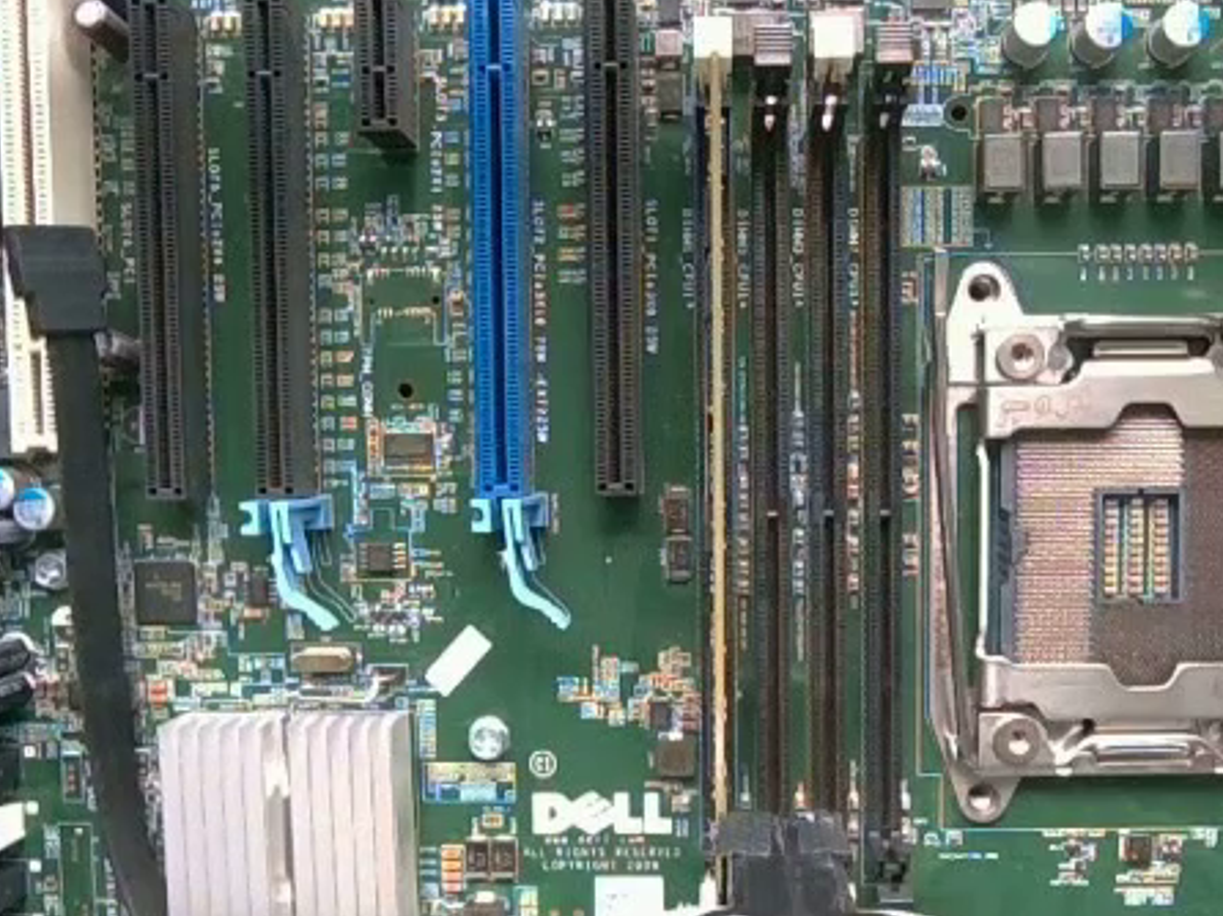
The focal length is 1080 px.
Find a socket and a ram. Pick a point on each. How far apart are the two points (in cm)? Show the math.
Socket: pixel (1142, 541), depth ≈ 20.0 cm
Ram: pixel (717, 390), depth ≈ 19.7 cm
Gap in the image plane ≈ 8.4 cm
Depth gap = 20.0 - 19.7 = 0.3 cm
Total distance = √(gap in the image plane² + depth gap²) = √(8.4² + 0.3²) = 8.4 cm
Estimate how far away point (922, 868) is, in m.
0.204
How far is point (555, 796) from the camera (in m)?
0.205
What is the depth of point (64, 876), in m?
0.208
